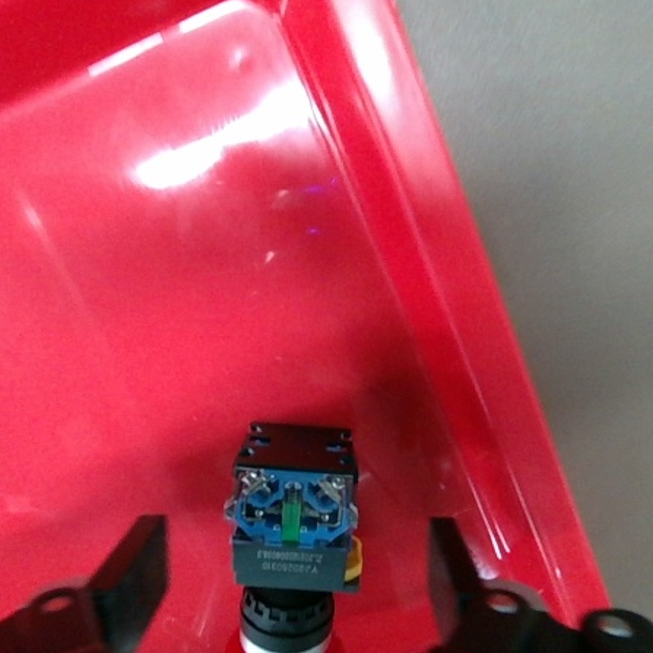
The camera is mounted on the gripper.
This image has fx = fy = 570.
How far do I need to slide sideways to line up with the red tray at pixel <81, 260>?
left 6.3 cm

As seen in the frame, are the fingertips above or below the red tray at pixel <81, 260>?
below

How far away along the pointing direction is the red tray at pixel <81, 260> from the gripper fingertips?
approx. 0.7 cm

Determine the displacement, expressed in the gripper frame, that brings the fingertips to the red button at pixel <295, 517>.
left 0.0 cm / up 0.9 cm / back 0.6 cm

